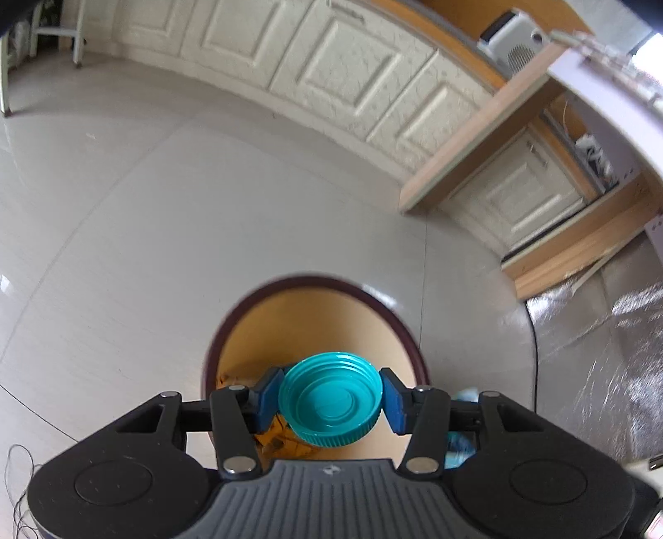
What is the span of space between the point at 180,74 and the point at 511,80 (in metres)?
1.00

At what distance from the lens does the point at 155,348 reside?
437 millimetres

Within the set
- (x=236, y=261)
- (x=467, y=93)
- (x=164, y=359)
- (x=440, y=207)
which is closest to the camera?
(x=164, y=359)

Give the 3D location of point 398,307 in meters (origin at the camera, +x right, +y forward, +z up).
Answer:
(0.158, 0.720, -0.009)

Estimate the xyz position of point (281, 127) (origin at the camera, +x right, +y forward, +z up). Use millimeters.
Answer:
(-150, 809, 525)

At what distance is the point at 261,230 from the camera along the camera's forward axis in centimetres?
62.7

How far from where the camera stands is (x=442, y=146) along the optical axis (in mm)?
778

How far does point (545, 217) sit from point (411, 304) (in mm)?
650

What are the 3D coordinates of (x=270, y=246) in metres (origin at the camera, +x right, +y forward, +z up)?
(-0.125, 0.622, 0.117)

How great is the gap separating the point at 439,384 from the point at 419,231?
455mm

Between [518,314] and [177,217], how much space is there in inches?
44.15

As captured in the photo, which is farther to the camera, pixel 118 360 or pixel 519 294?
pixel 519 294

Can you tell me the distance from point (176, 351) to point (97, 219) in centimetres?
31.4

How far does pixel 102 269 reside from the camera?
436mm

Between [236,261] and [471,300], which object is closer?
[236,261]

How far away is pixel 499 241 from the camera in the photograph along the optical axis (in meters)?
1.04

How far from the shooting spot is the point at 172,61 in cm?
67.6

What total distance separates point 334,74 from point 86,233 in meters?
0.73

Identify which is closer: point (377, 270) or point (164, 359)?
point (164, 359)

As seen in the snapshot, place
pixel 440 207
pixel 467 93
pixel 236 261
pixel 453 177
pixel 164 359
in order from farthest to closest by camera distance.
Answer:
pixel 440 207 → pixel 453 177 → pixel 467 93 → pixel 236 261 → pixel 164 359

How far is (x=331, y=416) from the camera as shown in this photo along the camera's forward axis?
13.4 cm

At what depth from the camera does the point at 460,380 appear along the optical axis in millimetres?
723

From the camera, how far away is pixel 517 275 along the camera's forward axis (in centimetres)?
105.6
